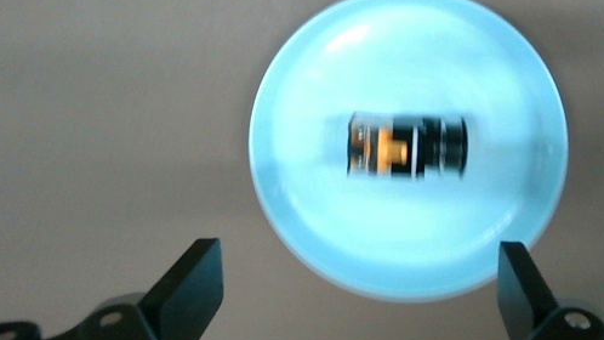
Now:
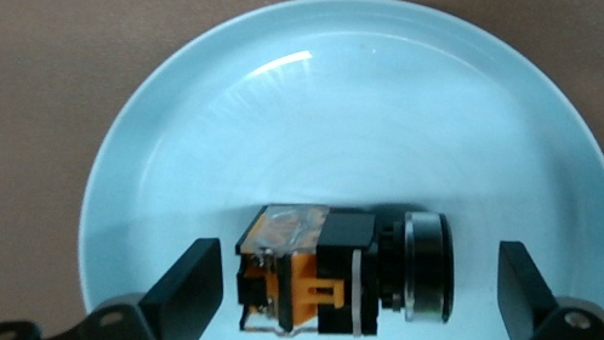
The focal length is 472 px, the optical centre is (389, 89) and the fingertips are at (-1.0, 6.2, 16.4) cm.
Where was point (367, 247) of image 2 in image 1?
[421, 128]
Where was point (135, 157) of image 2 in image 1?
[278, 85]
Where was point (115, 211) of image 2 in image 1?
[268, 113]
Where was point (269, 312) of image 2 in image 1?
[363, 163]
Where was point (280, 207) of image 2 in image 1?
[364, 112]
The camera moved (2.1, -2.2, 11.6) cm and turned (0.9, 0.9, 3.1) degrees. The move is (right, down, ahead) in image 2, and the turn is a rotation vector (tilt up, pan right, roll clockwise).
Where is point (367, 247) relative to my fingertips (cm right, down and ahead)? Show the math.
Match in image 1: (421, 128)
Lens distortion: small
With the camera's turn undone = (421, 128) rotated by (-0.9, -0.9, -3.1) degrees = (416, 134)
Shift in y = 134 − 247 = -113 px
Pixels from centre = 134 − 89 = 45 px
Depth = (focal length × move down − pixels from centre × move ahead) ÷ shift = (472 × (-2.2) − 45 × 11.6) ÷ (-113) = (-1038.4 − 522) ÷ (-113) = -1560.4 ÷ (-113) = 13.8 cm
Right of the camera = (x − centre x) × depth ÷ focal length = (367 − 389) × 13.8 ÷ 472 = -0.6 cm
Down from the camera = (y − centre y) × depth ÷ focal length = (247 − 89) × 13.8 ÷ 472 = 4.6 cm
Offset = (right, down, depth) − fingertips = (-0.6, 4.6, 13.8) − (-1.0, 6.2, 16.4) = (0.4, -1.6, -2.6) cm
Between the fingers? maybe
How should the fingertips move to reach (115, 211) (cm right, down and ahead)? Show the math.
Match in image 1: (268, 113)
Lens distortion: small
With the camera's turn undone = (268, 113) rotated by (-0.9, -0.9, -3.1) degrees = (262, 127)
Shift in x = 262 − 115 = 147 px
Pixels from centre = 262 − 389 = -127 px
Depth = (focal length × move right − pixels from centre × move ahead) ÷ shift = (472 × 2.1 − (-127) × 11.6) ÷ 147 = (991.2 − (-1473.2)) ÷ 147 = 2464.4 ÷ 147 = 16.8 cm
Right of the camera = (x − centre x) × depth ÷ focal length = (115 − 389) × 16.8 ÷ 472 = -9.8 cm
Down from the camera = (y − centre y) × depth ÷ focal length = (211 − 89) × 16.8 ÷ 472 = 4.3 cm
Offset = (right, down, depth) − fingertips = (-9.8, 4.3, 16.8) − (-1.0, 6.2, 16.4) = (-8.8, -1.9, 0.4) cm
Between the fingers? no
